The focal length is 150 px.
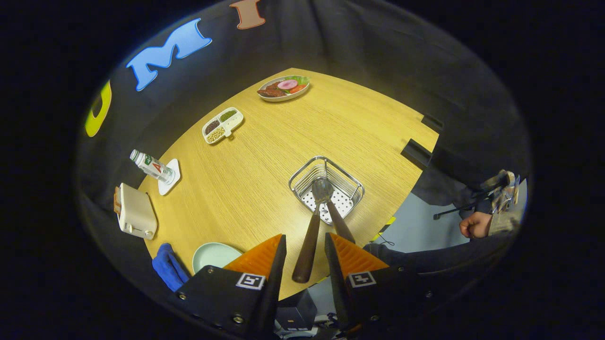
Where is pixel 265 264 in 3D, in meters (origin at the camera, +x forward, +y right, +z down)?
(0.089, -0.028, 0.070)

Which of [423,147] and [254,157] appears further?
[254,157]

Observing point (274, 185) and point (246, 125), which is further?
point (246, 125)

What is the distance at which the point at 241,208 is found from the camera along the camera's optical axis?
304 millimetres

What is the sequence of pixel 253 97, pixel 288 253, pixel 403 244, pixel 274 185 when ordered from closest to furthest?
pixel 288 253 → pixel 274 185 → pixel 253 97 → pixel 403 244

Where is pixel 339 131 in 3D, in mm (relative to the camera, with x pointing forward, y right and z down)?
(355, 81, -123)

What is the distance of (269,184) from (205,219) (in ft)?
0.629

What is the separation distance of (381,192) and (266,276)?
252 mm

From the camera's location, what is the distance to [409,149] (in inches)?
10.92

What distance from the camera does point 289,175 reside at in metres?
0.322

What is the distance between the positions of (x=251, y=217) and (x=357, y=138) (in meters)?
0.304

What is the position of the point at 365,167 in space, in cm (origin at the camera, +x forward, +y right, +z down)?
(29.4, 11.9, -1.9)

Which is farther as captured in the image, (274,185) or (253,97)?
(253,97)

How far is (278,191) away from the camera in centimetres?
30.9

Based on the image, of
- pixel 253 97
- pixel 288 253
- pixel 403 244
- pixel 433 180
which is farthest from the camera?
pixel 433 180

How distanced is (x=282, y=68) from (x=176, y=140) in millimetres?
690

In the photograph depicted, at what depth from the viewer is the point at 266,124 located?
0.429 metres

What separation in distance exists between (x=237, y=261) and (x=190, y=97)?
72.0 centimetres

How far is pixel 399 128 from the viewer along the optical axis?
329mm

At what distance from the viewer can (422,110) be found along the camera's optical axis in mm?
342

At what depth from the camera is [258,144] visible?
0.390m

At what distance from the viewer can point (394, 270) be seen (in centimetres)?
6.4

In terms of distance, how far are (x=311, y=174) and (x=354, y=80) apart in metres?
0.583
